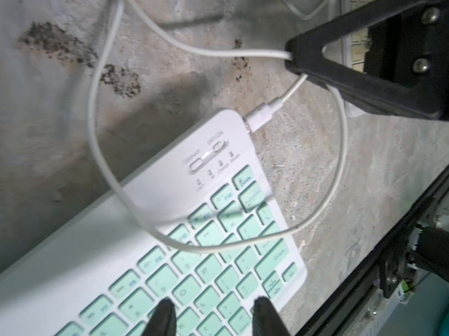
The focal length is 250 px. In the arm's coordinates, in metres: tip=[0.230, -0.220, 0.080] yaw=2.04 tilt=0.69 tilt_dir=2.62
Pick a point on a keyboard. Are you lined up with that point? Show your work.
Keyboard: at (100, 257)
Where the gripper would land if lowered vertically: (154, 250)
Error right in the image ≈ -0.028 m
Error up in the image ≈ 0.002 m
Image right, in the arm's axes = (cos(yaw), sin(yaw)) = (cos(2.04), sin(2.04)) = (-0.452, 0.892)
Image up, in the arm's axes = (-sin(yaw), cos(yaw)) = (-0.892, -0.452)
Move = error right × image right + error up × image up = -0.028 × (-0.452, 0.892) + 0.002 × (-0.892, -0.452) = (0.011, -0.026) m
Target = tip + move = (0.230, -0.220) + (0.011, -0.026) = (0.241, -0.246) m
Length of the move = √(0.011² + (-0.026)²) = 0.028 m
Lined up (within 0.02 m)? 0.028 ≥ 0.02, so no
